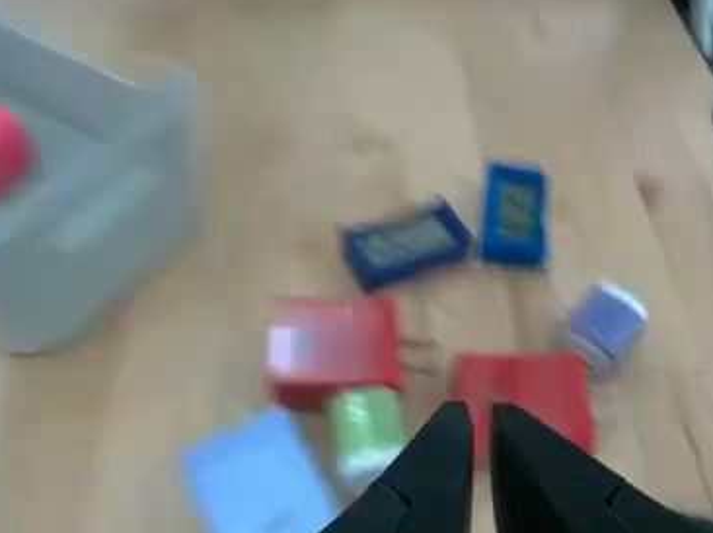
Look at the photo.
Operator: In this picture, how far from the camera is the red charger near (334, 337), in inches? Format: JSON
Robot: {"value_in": 11.0}
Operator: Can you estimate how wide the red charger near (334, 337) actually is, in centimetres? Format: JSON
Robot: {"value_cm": 5.6}
